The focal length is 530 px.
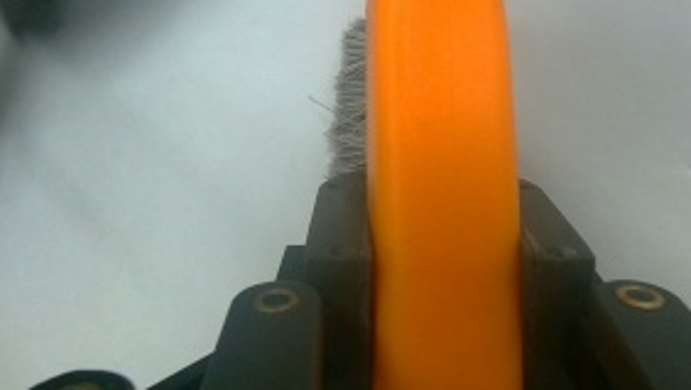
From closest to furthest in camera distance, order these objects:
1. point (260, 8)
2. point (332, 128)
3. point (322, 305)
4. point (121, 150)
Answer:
1. point (322, 305)
2. point (332, 128)
3. point (260, 8)
4. point (121, 150)

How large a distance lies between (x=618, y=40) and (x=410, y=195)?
0.075 m

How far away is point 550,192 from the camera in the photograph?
0.119 metres

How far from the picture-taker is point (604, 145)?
116 mm

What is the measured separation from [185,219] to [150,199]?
0.017 metres

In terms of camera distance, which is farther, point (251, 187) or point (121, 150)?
point (121, 150)

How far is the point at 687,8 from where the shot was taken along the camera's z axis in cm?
11.2

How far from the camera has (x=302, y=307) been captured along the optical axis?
0.070 m

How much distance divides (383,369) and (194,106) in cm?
12.6

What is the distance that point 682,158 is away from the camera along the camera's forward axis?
0.353 ft

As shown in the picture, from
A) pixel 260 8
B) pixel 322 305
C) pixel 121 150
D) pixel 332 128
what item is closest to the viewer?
pixel 322 305

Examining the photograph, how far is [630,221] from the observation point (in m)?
0.110

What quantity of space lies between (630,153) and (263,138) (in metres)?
0.100

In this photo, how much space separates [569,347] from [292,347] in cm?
4.1

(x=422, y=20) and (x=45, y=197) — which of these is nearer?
(x=422, y=20)

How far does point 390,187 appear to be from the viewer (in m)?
0.078

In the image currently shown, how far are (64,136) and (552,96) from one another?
174 mm

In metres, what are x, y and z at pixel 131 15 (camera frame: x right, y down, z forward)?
(-0.076, -0.064, 0.199)

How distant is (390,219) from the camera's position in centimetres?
7.8

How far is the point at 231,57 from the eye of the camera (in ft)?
0.568

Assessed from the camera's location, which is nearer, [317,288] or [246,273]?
[317,288]

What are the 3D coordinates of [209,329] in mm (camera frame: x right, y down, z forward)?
(-40, 40, 160)

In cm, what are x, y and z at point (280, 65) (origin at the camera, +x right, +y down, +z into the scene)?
(-1.9, -3.9, 16.3)
